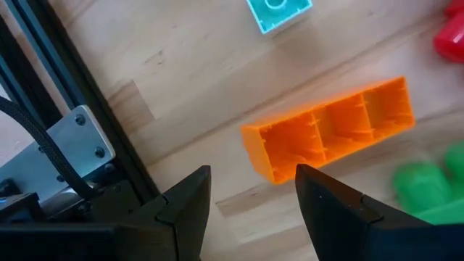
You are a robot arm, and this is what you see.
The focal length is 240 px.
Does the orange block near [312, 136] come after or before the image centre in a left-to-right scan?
after
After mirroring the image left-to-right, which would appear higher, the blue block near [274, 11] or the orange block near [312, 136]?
the blue block
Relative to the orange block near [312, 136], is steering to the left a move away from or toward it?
away from
